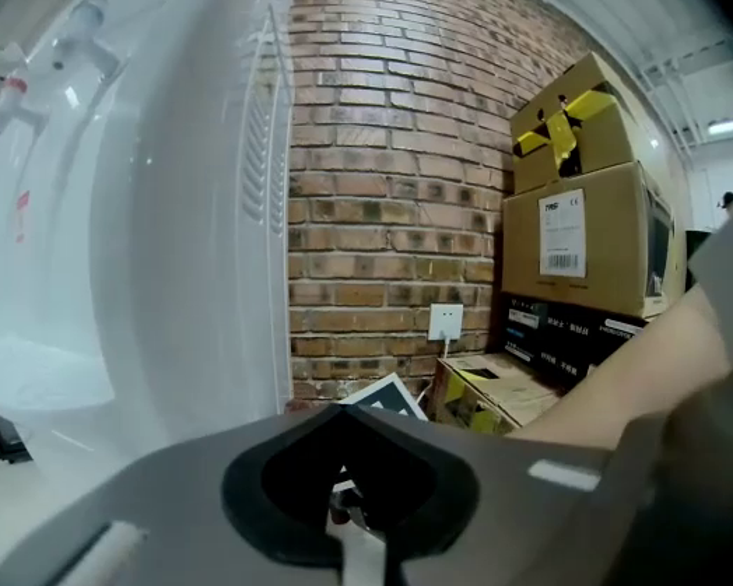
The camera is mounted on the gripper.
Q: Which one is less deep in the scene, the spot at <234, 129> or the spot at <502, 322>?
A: spot at <234, 129>
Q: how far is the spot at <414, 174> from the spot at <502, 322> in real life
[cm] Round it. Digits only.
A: 44
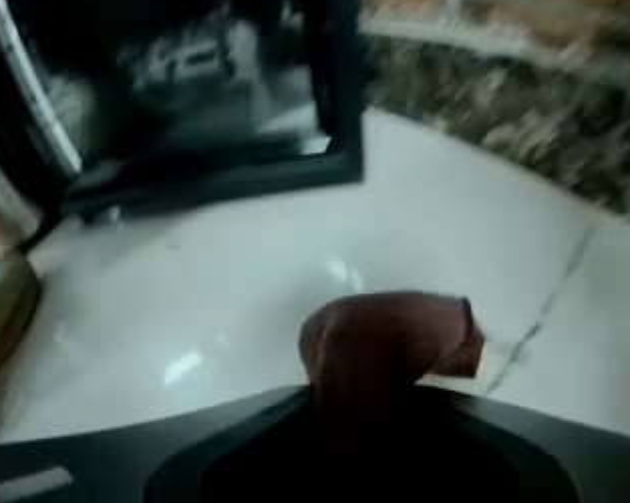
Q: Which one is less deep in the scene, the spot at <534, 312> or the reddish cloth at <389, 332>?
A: reddish cloth at <389, 332>
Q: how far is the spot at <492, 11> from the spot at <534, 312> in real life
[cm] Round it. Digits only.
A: 28
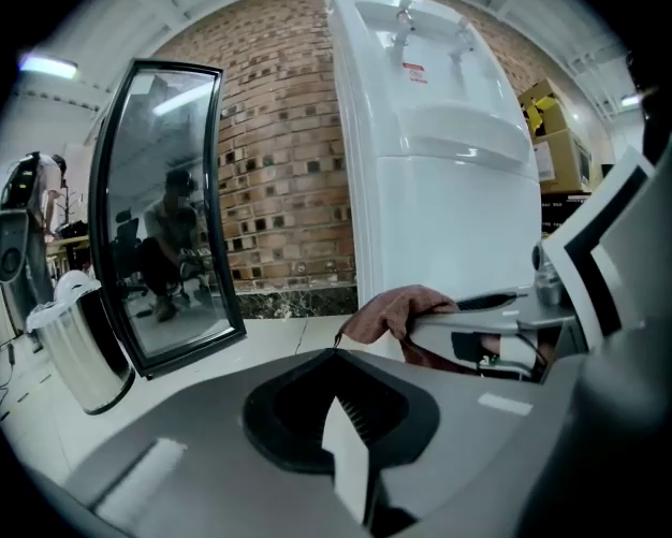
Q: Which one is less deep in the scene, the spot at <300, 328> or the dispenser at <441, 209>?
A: dispenser at <441, 209>
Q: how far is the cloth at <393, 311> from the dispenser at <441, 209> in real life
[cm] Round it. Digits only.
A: 12
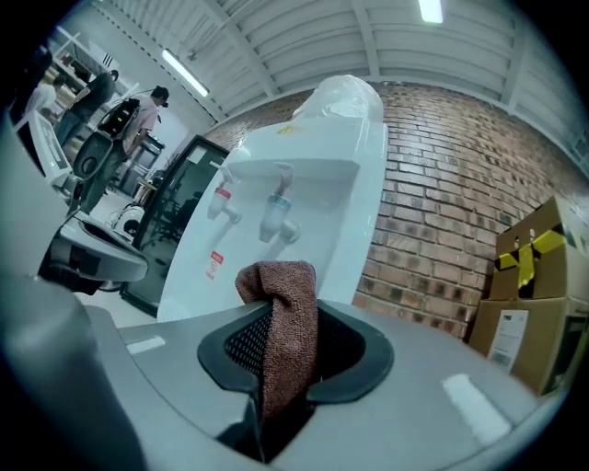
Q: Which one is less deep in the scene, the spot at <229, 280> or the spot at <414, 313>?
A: spot at <229, 280>
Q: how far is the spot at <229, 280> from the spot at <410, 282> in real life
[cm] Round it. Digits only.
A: 53
